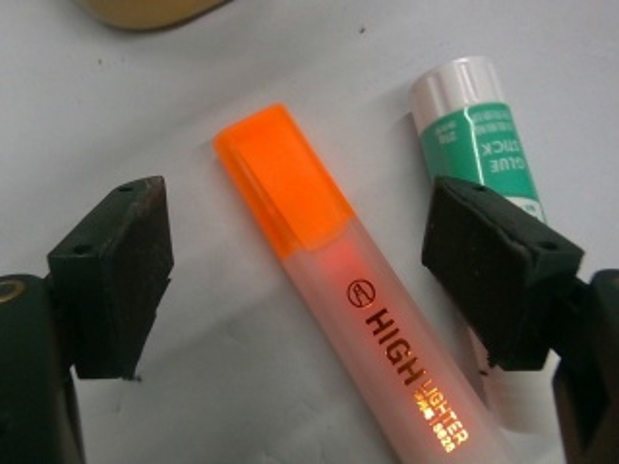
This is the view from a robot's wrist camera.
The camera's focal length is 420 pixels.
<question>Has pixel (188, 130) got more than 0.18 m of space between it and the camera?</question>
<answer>No.</answer>
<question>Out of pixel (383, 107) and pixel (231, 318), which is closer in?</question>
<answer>Pixel (231, 318).</answer>
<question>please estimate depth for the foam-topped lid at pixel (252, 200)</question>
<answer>No foam-topped lid in view, so I can't say.</answer>
